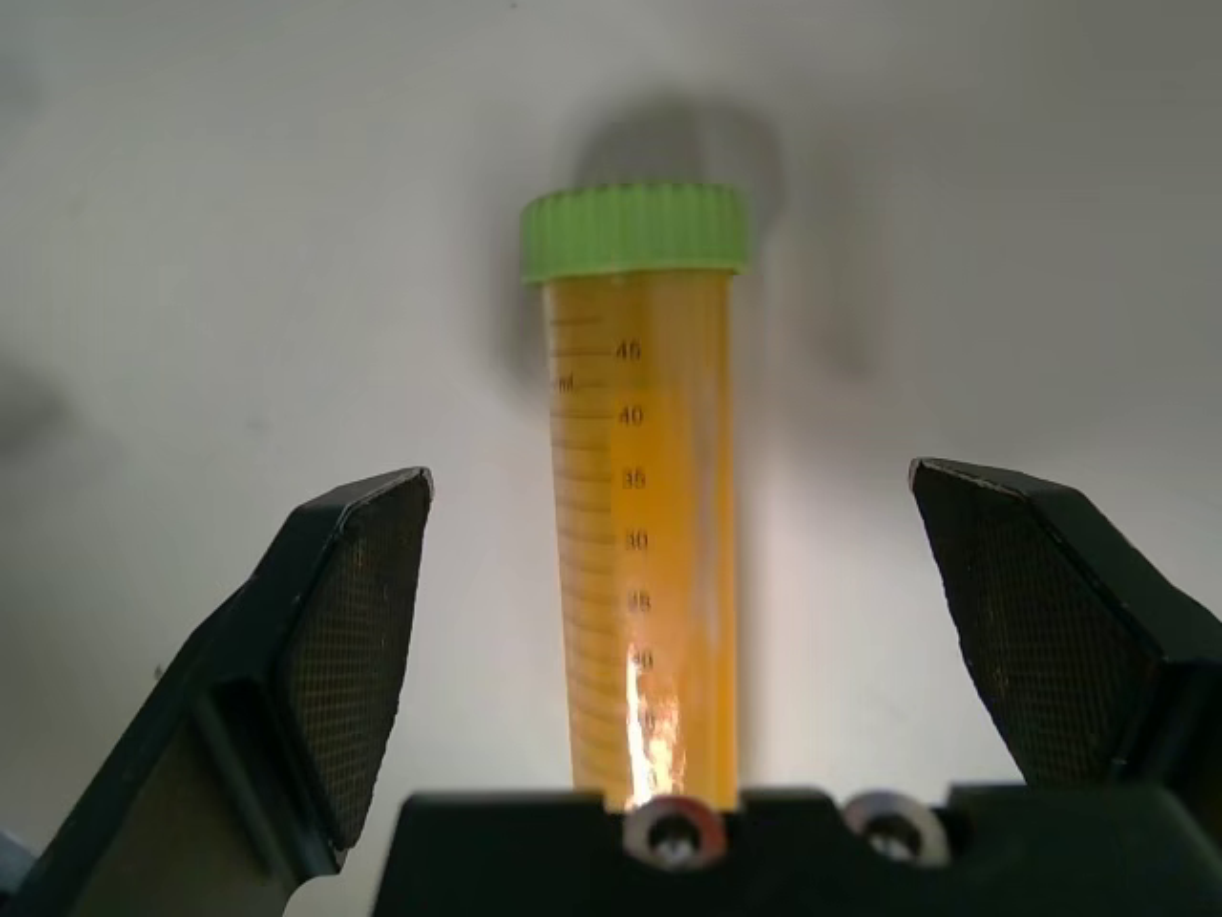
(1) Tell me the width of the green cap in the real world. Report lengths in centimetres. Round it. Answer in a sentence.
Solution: It's about 1 centimetre across.
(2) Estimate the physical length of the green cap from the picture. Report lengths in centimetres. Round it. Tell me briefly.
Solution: Looks like 3 centimetres.
